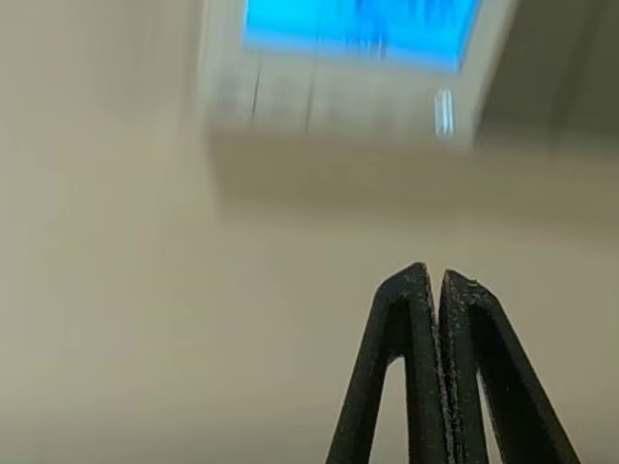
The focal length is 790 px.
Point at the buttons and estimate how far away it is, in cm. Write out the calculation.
Pixel: (319, 101)
Endpoints: (206, 92), (458, 112)
Apparent size = √((458 - 206)² + (112 - 92)²) = 253 px
Real size ≈ 8.2 cm
Depth = focal length × real size / apparent size = 790 × 8.2 / 253 = 25.6 cm
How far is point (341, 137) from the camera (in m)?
0.283
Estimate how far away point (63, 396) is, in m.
0.336
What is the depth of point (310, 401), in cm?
36.9
